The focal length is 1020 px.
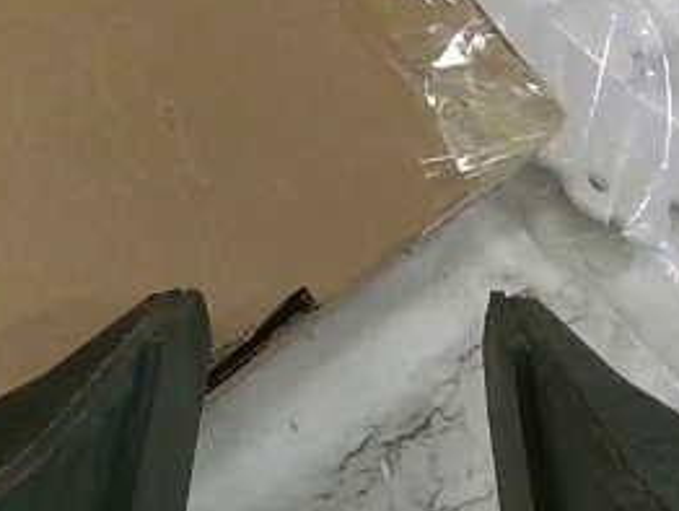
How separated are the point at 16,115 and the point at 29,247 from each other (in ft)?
0.08

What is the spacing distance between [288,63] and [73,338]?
0.06m

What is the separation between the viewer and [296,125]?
18.2 cm

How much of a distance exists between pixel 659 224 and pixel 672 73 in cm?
5.4

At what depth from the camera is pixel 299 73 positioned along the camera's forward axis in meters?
0.18

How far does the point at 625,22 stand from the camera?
0.27 meters

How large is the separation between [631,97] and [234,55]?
0.12m

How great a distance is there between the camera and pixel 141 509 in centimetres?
11.2

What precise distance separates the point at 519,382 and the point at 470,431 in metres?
0.13

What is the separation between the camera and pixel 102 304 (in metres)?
0.17

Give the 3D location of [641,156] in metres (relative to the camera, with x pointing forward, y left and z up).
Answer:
(0.237, -0.072, 0.023)

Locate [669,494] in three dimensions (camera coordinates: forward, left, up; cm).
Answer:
(7.7, -2.5, -1.8)

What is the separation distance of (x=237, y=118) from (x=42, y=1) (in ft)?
0.13

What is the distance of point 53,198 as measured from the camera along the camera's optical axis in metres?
0.17

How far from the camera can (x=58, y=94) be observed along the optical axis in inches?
6.90

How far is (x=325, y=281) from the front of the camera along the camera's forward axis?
17.7cm

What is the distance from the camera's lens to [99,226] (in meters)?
0.17

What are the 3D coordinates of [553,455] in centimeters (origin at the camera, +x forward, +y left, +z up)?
(9.6, -2.0, -1.9)
